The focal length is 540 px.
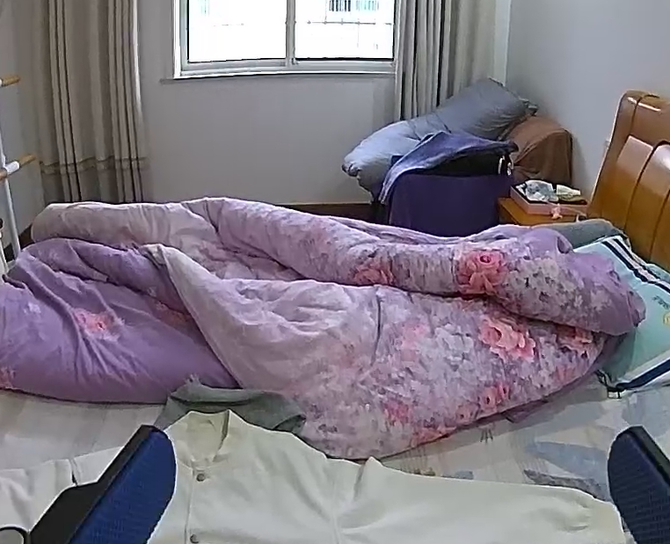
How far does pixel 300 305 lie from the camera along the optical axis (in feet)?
3.888

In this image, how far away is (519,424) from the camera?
1.044 m

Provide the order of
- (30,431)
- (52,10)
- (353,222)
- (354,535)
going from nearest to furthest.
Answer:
(354,535)
(30,431)
(353,222)
(52,10)

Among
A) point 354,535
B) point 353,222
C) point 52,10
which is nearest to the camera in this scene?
point 354,535

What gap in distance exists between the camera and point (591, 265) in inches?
42.64

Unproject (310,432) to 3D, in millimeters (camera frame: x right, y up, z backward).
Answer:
(-49, -306, -1003)

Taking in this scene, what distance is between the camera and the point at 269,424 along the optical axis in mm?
1014

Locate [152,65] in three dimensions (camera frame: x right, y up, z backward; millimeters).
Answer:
(-1203, 1329, -3202)

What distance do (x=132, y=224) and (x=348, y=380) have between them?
88.7cm

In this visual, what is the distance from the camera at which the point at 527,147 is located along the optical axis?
96.17 inches

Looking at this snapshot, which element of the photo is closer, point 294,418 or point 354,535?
point 354,535

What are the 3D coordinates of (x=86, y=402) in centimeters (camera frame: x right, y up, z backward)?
(-55.2, -28.4, -108.3)

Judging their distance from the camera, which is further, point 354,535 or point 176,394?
point 176,394

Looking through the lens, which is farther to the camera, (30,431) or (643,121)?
(643,121)

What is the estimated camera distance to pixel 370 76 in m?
3.313

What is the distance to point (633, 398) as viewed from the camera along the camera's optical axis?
1068 millimetres

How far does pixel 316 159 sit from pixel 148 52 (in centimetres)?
133.9

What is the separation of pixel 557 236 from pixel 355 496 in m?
0.719

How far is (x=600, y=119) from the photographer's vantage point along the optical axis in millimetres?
2118

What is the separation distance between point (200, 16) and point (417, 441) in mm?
3201

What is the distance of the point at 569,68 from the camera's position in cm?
236.5

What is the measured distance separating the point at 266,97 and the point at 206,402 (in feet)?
8.768

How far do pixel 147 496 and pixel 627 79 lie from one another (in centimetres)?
225.6
